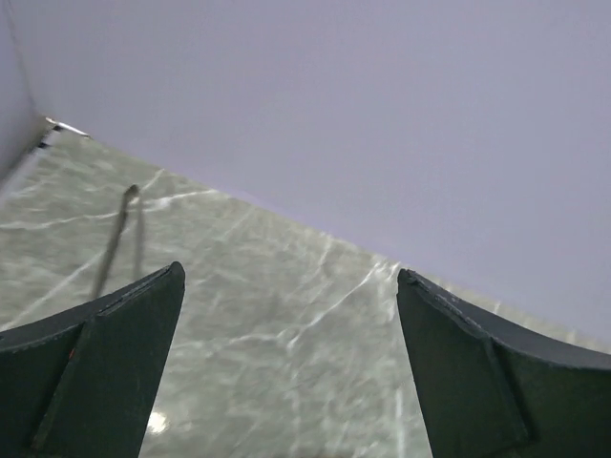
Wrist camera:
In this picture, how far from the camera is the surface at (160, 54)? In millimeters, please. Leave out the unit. 341
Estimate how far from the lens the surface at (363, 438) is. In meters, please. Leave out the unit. 0.393
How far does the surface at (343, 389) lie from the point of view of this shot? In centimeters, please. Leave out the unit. 40.9
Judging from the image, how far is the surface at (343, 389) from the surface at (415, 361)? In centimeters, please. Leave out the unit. 31.4
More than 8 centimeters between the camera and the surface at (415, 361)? yes
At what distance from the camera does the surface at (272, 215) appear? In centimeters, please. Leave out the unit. 47.9
